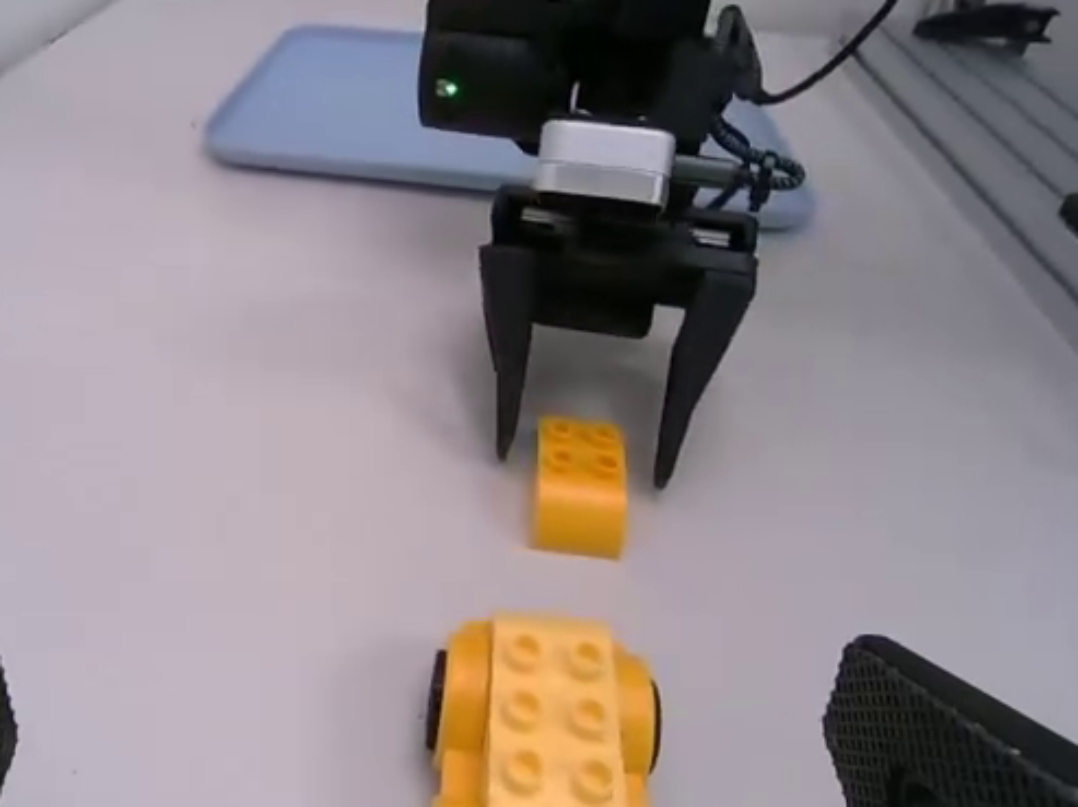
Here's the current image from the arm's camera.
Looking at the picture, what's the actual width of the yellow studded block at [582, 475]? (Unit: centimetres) 3.1 cm.
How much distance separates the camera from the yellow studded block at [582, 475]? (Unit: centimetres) 30.0 cm.
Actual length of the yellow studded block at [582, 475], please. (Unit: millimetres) 49 mm.
